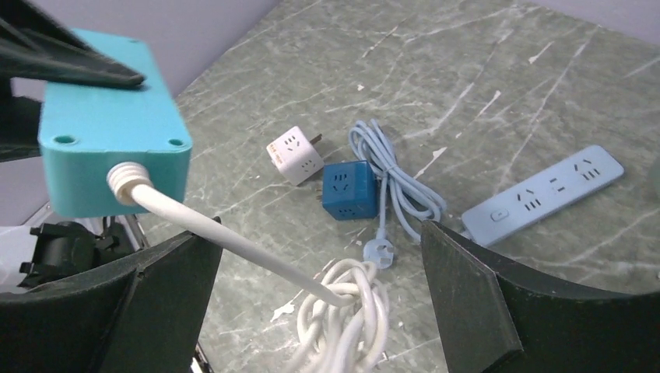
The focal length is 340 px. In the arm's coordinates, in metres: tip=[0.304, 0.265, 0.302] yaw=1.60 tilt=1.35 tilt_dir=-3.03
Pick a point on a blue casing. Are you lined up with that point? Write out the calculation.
Blue casing: at (106, 126)
Spot straight below the gripper: (411, 306)
Offset right in the image ≈ -0.073 m
Offset up in the image ≈ 0.031 m
Image right, in the arm's axes = (cos(yaw), sin(yaw)) = (cos(1.60), sin(1.60)) = (-0.029, 1.000)
Image up, in the arm's axes = (-sin(yaw), cos(yaw)) = (-1.000, -0.029)
Move = offset right × image right + offset up × image up = -0.073 × (-0.029, 1.000) + 0.031 × (-1.000, -0.029) = (-0.029, -0.074) m
New position = tip + move = (0.304, 0.265) + (-0.029, -0.074) = (0.275, 0.191) m
Length of the move = √((-0.029)² + (-0.074)²) = 0.079 m
Lined up (within 0.02 m)? 0.079 ≥ 0.02, so no
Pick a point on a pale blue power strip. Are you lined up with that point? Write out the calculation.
Pale blue power strip: at (588, 171)
Spot straight below the gripper: (411, 306)
Offset right in the image ≈ 0.209 m
Offset up in the image ≈ 0.131 m
Image right, in the arm's axes = (cos(yaw), sin(yaw)) = (cos(1.60), sin(1.60)) = (-0.029, 1.000)
Image up, in the arm's axes = (-sin(yaw), cos(yaw)) = (-1.000, -0.029)
Move = offset right × image right + offset up × image up = 0.209 × (-0.029, 1.000) + 0.131 × (-1.000, -0.029) = (-0.137, 0.205) m
New position = tip + move = (0.304, 0.265) + (-0.137, 0.205) = (0.167, 0.470) m
Length of the move = √((-0.137)² + 0.205²) = 0.247 m
Lined up (within 0.02 m)? 0.247 ≥ 0.02, so no
